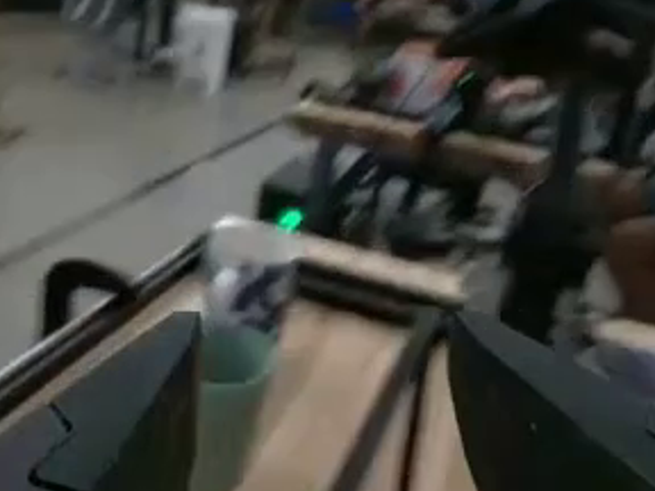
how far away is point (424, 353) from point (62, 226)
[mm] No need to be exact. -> 2979
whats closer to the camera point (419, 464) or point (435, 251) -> point (419, 464)
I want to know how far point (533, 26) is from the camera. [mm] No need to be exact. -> 505
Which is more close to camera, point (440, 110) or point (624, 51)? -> point (624, 51)
